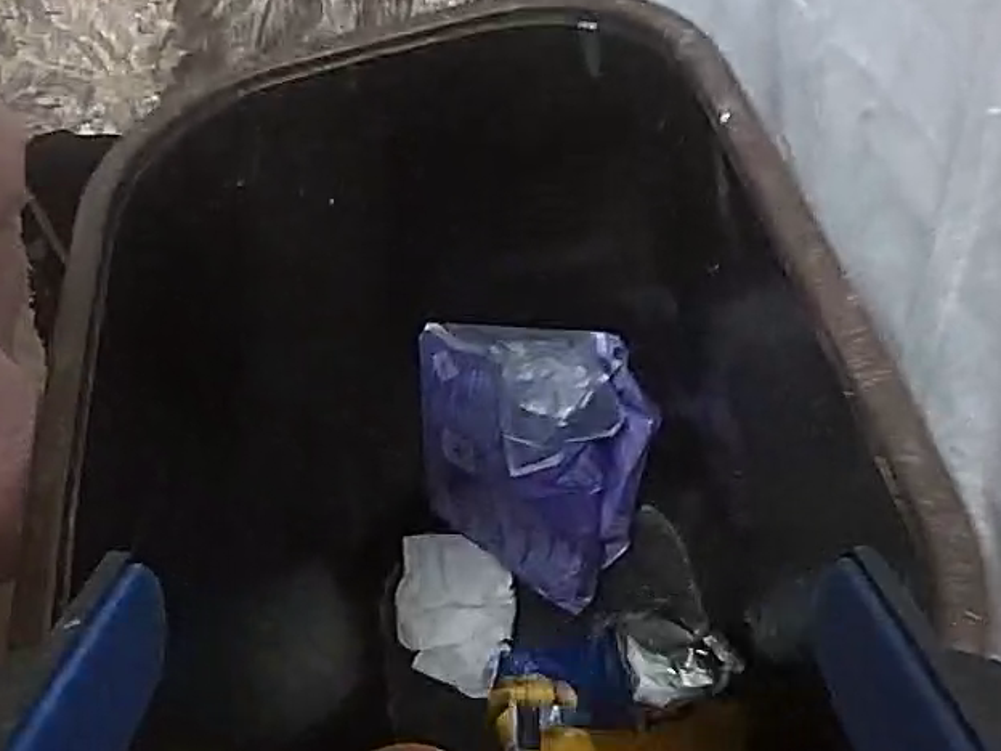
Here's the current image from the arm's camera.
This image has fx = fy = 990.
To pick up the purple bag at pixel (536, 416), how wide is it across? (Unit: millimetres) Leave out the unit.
100
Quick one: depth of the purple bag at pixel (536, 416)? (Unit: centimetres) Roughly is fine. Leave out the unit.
42
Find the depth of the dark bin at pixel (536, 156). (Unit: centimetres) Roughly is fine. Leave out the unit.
38
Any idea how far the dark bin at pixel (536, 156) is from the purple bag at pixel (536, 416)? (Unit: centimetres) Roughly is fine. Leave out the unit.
12
